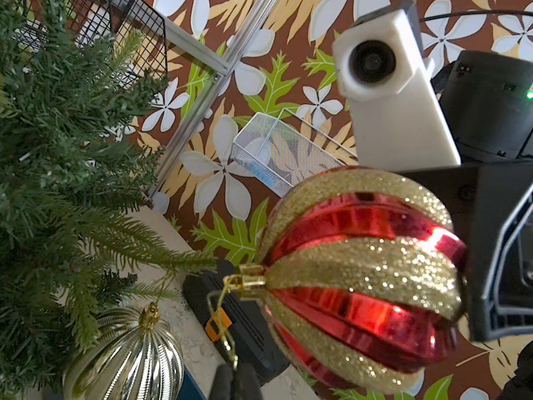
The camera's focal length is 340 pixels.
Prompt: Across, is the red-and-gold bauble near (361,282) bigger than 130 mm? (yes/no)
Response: no

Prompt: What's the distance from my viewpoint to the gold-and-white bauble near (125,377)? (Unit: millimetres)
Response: 200 mm

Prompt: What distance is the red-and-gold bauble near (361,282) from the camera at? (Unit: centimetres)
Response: 9.8 cm

